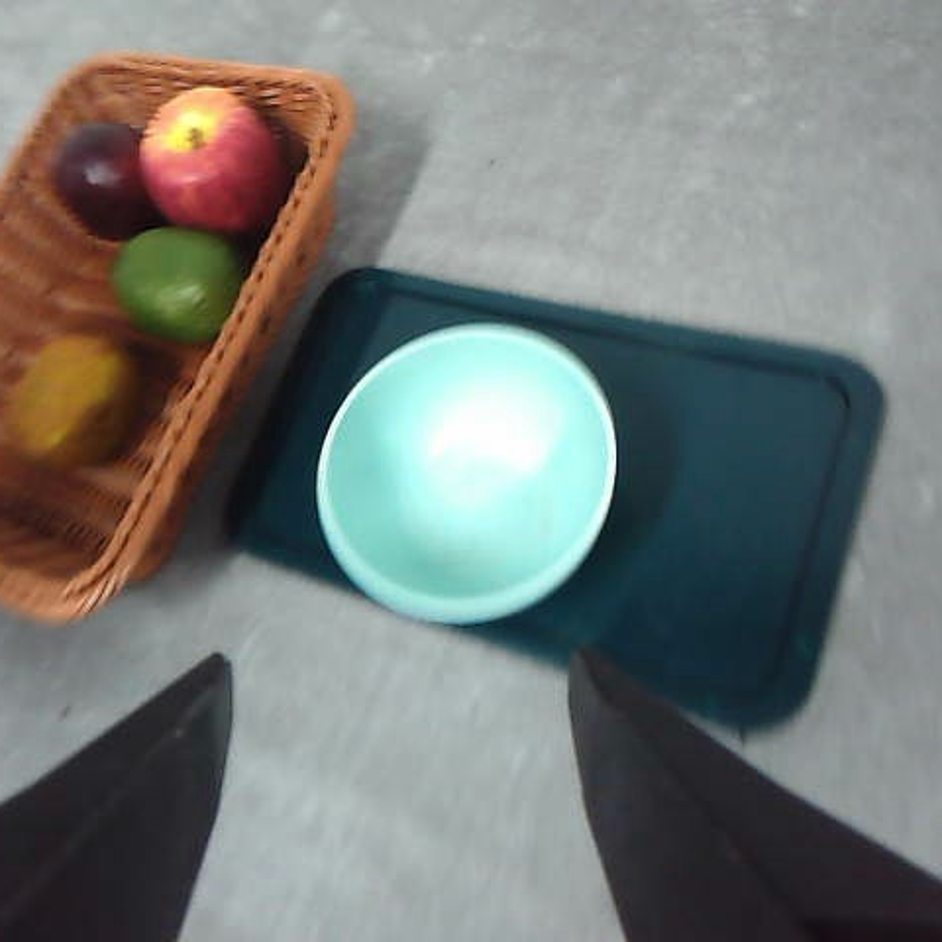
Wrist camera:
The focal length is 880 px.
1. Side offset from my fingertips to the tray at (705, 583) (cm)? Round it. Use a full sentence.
The TCP must translate sideways to align with the tray at (705, 583), by 12 centimetres right.
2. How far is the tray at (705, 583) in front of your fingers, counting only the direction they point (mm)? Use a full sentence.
To be level with the tray at (705, 583), the gripper must still advance 214 millimetres.
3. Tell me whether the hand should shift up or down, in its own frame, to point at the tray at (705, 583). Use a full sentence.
To aim directly at the tray at (705, 583), the end effector must shift, in its own frame, down.
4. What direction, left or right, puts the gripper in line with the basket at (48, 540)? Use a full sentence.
Compared with the jaws, the basket at (48, 540) is off to the left.
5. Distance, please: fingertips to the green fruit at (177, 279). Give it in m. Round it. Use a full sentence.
The distance separating the green fruit at (177, 279) from the fingertips is 0.35 metres.
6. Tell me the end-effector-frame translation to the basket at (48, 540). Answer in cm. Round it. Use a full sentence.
The TCP reaches the basket at (48, 540) after a tool-frame translation of 18 centimetres left, 12 centimetres down and 30 centimetres forward.
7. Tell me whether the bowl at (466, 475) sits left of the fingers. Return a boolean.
false
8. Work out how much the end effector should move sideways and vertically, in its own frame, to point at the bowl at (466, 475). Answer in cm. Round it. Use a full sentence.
To line the gripper up with the bowl at (466, 475) in its own frame, it should move 3 centimetres right and 8 centimetres down.
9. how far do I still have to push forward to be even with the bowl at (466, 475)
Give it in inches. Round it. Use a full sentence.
Along where the gripper points, the separation between its tips and the bowl at (466, 475) is 11 inches.
